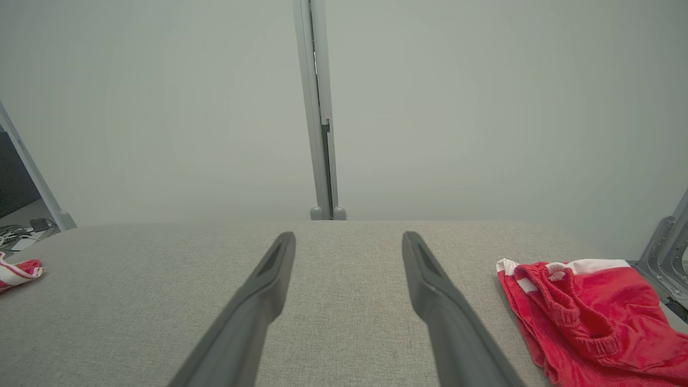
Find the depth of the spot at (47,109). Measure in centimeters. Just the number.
76.5

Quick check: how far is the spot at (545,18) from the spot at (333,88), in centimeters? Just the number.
49.1

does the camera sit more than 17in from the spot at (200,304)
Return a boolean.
false

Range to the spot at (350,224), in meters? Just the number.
0.487

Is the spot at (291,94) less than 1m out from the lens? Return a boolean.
true

